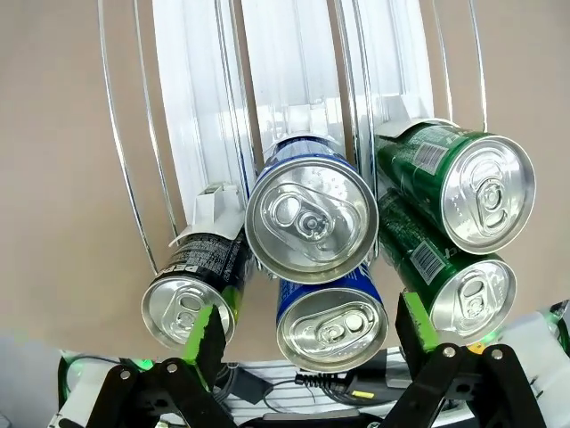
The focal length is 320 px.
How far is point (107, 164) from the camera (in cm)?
25.6
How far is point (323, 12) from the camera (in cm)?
20.8
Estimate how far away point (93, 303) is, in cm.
31.3
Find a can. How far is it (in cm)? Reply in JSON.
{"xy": [331, 325], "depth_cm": 13.9}
